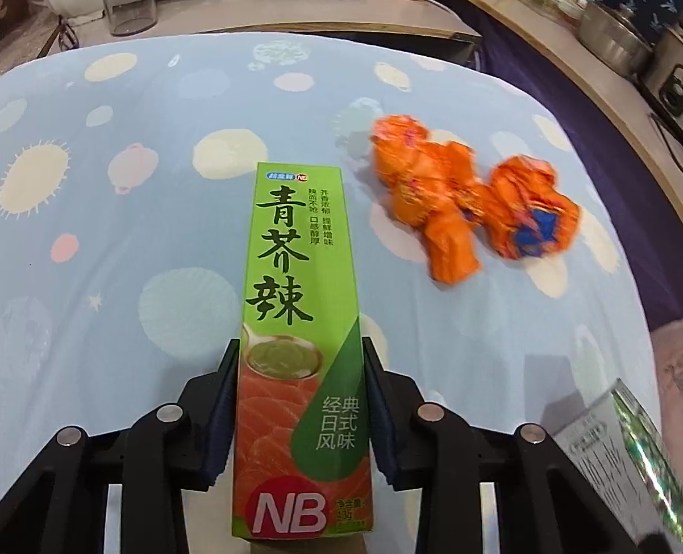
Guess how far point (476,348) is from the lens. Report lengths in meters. Approximately 0.176 m.
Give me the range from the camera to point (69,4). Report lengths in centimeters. Approximately 26.1 cm.
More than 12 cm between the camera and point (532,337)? Yes
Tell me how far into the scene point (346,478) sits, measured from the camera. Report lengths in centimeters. Depth: 8.6 cm.
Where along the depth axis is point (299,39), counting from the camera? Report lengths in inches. The depth is 10.7 in.
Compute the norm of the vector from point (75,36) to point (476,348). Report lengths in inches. Approximately 23.1 in.
